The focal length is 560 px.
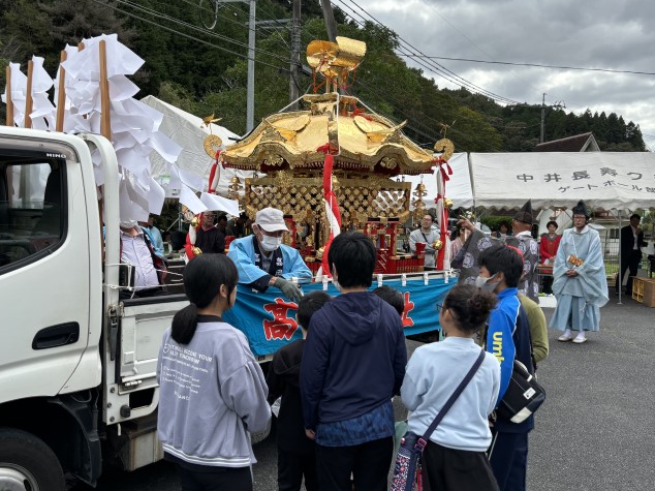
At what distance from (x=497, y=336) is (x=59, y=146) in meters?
2.40

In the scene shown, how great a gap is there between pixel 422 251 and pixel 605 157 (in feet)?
27.1

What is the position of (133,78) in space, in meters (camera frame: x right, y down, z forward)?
(-9.46, -8.17, 27.22)

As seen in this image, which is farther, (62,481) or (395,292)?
(395,292)

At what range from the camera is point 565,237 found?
9.16 meters

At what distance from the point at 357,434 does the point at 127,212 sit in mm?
2240

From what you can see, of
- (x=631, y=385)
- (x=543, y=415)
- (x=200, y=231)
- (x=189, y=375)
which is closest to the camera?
(x=189, y=375)

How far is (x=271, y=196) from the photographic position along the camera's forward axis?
6325 millimetres

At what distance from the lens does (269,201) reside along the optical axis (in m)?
6.34

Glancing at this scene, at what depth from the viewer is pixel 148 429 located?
130 inches

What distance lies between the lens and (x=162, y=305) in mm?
3230

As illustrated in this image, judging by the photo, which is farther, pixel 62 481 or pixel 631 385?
pixel 631 385

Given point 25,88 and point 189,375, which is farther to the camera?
point 25,88

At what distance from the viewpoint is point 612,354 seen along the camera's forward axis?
8.20 meters

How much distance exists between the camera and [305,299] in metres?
2.92

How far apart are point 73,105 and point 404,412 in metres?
3.81

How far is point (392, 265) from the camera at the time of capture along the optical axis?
6647mm

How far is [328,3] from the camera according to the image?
13.6 meters

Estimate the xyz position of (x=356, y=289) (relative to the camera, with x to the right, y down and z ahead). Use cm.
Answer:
(13, 20, 259)

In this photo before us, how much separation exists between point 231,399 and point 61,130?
8.85 ft

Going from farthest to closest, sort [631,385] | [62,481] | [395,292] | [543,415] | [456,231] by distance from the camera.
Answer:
[456,231] → [631,385] → [543,415] → [395,292] → [62,481]

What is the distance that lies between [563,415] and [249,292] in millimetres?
3519

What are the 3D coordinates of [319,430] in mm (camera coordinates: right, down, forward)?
(-36, 842, 2565)
